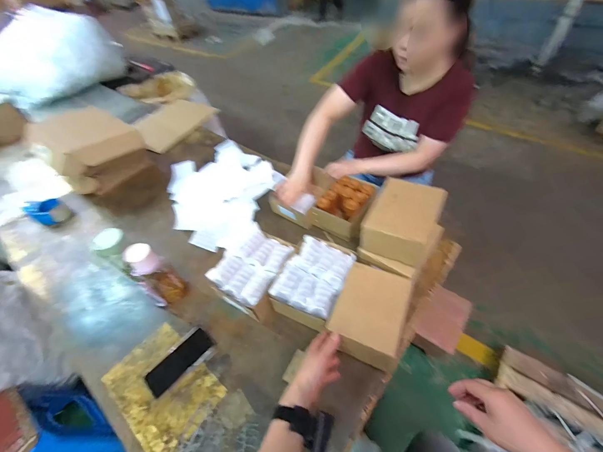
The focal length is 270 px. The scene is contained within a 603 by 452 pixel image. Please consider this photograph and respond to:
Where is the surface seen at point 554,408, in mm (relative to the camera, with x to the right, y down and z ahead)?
(999, 720, 1063)

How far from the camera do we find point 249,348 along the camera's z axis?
2.210 ft

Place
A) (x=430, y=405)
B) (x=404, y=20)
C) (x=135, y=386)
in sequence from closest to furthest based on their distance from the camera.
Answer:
1. (x=135, y=386)
2. (x=404, y=20)
3. (x=430, y=405)

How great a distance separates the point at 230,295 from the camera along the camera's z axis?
0.67 meters

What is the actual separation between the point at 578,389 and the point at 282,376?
127.8 centimetres

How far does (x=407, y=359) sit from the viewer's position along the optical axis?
1300mm

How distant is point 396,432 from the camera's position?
1.23 metres

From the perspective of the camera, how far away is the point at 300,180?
0.88 m

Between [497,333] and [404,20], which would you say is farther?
[497,333]

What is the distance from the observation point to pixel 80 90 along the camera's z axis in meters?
1.80

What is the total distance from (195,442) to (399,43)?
1093 millimetres

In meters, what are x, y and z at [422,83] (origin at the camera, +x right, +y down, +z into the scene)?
(0.359, -0.424, 0.800)

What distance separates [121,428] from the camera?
603mm

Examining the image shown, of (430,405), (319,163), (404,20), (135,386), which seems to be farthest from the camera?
(319,163)

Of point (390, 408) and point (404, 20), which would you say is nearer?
point (404, 20)

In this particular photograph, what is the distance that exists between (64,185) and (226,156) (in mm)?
786

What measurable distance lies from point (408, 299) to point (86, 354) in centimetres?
79.6

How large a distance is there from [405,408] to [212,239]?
1175mm

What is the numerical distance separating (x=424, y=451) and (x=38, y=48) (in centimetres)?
281.5

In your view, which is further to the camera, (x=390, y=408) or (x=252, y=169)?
(x=390, y=408)

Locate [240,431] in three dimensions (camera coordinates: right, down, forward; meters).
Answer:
(-0.128, 0.431, 0.566)

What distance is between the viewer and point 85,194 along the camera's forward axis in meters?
1.05

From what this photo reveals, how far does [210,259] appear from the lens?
844 mm
